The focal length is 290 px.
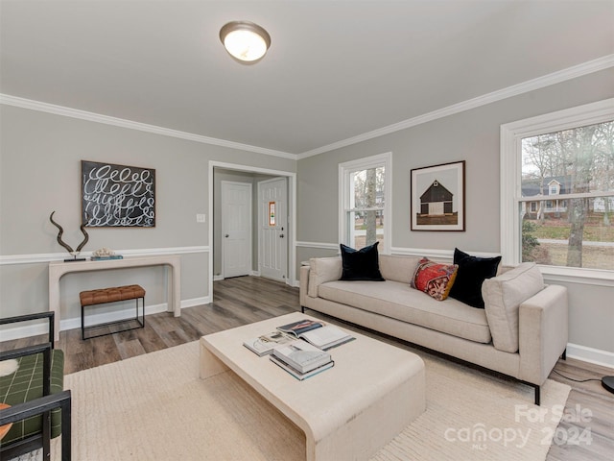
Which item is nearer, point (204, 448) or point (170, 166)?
point (204, 448)

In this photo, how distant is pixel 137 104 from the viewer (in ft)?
10.1

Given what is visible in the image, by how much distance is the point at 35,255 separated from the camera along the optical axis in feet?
10.0

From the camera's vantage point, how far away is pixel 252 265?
21.7ft

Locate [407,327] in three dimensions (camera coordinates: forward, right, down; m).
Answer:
(2.50, 0.87, 0.84)

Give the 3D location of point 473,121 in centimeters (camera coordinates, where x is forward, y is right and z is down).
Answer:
(306, 177, -116)

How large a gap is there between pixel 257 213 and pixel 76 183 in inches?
141

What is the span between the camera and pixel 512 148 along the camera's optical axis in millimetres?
2809

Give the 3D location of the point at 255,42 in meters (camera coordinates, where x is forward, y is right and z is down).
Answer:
(1.95, -0.35, -1.27)

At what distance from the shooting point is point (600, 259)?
242 centimetres

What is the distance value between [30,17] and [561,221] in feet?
14.2

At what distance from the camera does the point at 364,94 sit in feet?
9.45

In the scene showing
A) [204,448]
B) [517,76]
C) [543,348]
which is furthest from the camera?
[517,76]

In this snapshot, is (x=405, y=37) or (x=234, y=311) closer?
(x=405, y=37)

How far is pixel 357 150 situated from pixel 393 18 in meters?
2.44

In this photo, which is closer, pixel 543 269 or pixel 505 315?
pixel 505 315

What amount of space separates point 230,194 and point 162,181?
2461mm

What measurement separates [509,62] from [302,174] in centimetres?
336

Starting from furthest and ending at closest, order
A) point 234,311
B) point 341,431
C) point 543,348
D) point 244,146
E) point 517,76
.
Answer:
point 244,146 > point 234,311 > point 517,76 > point 543,348 > point 341,431

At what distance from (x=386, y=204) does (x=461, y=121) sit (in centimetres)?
128

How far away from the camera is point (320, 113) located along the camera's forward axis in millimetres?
3377

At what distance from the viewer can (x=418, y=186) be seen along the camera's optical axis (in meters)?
3.54

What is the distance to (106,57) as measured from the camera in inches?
87.7
